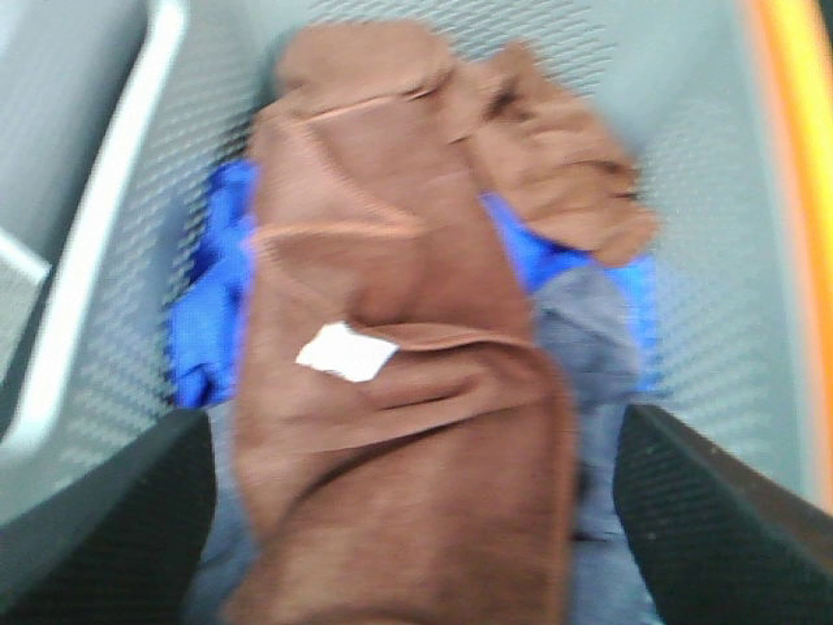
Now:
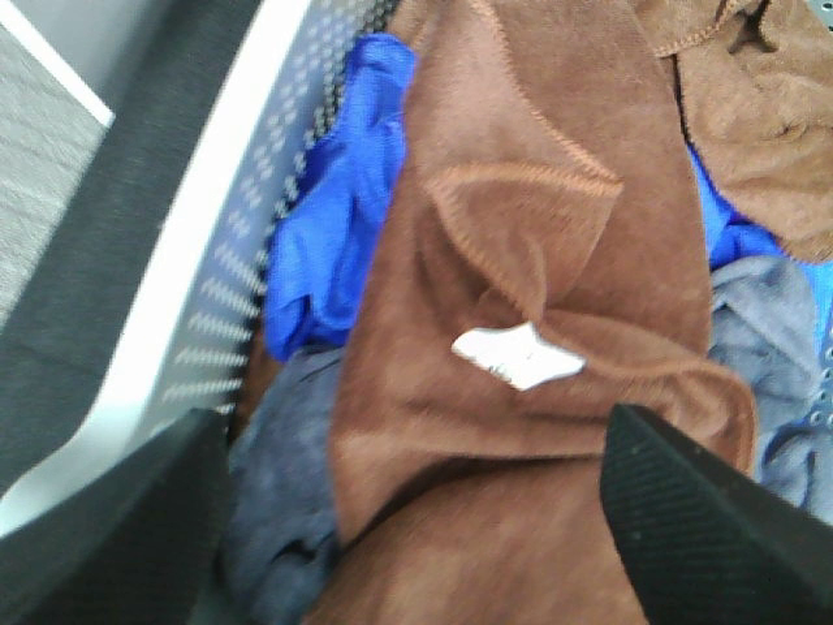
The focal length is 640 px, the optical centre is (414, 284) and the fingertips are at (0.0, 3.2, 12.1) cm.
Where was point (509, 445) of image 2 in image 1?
[372, 435]
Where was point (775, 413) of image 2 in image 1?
[611, 385]
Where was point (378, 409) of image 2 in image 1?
[264, 428]
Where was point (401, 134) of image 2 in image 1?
[255, 223]
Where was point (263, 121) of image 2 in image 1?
[122, 220]
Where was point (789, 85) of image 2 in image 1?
[554, 138]
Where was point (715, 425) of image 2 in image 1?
[531, 389]
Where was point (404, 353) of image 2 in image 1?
[279, 381]
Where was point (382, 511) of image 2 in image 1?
[287, 512]
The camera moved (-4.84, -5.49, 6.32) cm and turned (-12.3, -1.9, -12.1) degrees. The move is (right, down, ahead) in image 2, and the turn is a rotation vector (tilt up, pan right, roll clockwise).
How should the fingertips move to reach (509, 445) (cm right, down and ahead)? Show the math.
Same point in image 1: (372, 435)
Lens distortion: small
Without the rotation = (372, 435) rotated by (12.3, 1.9, 12.1) degrees = (378, 286)
Shift in y = 286 - 445 = -159 px
Pixels from centre = 286 - 284 = 2 px
Depth = (focal length * move down - pixels from centre * move ahead) / shift = (640 * (-5.49) - 2 * 6.32) / (-159) = (-3513.6 - 12.64) / (-159) = -3526.24 / (-159) = 22.2 cm
Right of the camera = (x - centre x) * depth / focal length = (509 - 414) * 22.2 / 640 = 3.3 cm
Down from the camera = (y - centre y) * depth / focal length = (445 - 284) * 22.2 / 640 = 5.6 cm
Offset = (right, down, depth) - fingertips = (3.3, 5.6, 22.2) - (0.0, 3.2, 12.1) = (3.3, 2.4, 10.1) cm
Between the fingers? no
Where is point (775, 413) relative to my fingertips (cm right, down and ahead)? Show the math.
Same point in image 1: (611, 385)
Lens distortion: small
Without the rotation = (611, 385) rotated by (12.3, 1.9, 12.1) degrees = (620, 289)
Shift in x = 620 - 775 = -155 px
Pixels from centre = 620 - 414 = 206 px
Depth = (focal length * move right - pixels from centre * move ahead) / shift = (640 * (-4.84) - 206 * 6.32) / (-155) = (-3097.6 - 1301.92) / (-155) = -4399.52 / (-155) = 28.4 cm
Right of the camera ~ 15.8 cm
Down from the camera ~ 5.7 cm
Offset = (right, down, depth) - fingertips = (15.8, 5.7, 28.4) - (0.0, 3.2, 12.1) = (15.8, 2.5, 16.3) cm
Between the fingers? no
